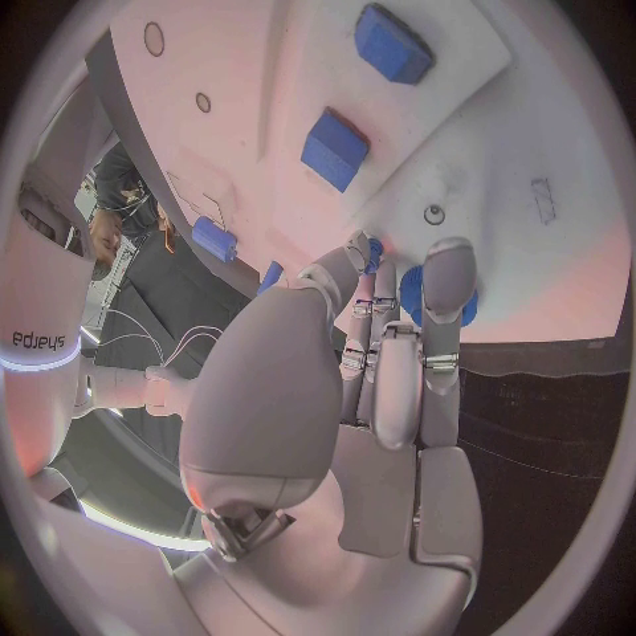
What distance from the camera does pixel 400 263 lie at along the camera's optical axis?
11.3 centimetres

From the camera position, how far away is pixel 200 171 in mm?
116

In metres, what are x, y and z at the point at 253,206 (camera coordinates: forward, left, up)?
(0.143, 0.061, 0.083)

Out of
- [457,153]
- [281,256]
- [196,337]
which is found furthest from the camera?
[196,337]

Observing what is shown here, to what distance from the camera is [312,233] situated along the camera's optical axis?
13.8 centimetres

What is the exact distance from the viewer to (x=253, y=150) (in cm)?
8.6

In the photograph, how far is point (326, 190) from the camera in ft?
0.304

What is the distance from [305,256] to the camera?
0.566 feet

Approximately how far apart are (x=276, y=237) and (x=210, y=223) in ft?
0.398

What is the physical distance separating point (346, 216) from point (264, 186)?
65mm

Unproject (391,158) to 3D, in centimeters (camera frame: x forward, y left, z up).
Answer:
(5.9, -2.9, 5.3)

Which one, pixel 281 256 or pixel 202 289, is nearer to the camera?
pixel 281 256

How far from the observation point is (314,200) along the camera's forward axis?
4.14 inches

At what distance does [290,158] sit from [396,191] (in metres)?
0.059

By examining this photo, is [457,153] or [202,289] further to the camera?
[202,289]

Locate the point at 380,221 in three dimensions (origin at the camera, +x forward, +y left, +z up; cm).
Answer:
(9.5, -3.5, 4.6)

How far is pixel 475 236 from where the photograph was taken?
0.067 metres

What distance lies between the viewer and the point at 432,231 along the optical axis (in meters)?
0.080

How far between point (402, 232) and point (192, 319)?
1578mm

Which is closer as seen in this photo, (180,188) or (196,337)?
(180,188)

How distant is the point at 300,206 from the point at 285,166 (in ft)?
0.089

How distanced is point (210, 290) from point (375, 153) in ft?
5.279

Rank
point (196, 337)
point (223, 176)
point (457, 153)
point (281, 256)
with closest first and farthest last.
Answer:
point (457, 153)
point (223, 176)
point (281, 256)
point (196, 337)
